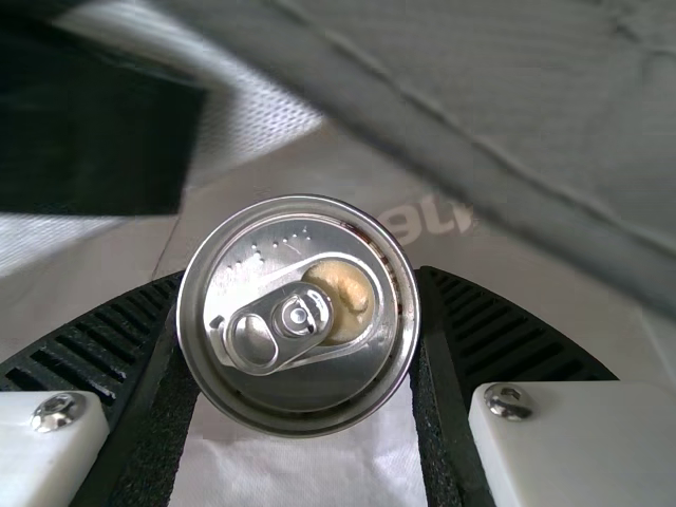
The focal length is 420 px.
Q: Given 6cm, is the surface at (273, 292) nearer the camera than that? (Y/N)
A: N
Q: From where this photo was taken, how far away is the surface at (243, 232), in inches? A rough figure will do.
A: Roughly 4in
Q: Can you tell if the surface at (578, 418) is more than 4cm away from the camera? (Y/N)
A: Y
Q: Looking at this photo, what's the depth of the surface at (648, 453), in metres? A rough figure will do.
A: Roughly 0.06m
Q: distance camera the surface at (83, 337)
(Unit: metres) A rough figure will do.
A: Roughly 0.08m
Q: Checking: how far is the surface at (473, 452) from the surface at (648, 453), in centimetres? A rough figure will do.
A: Roughly 2cm
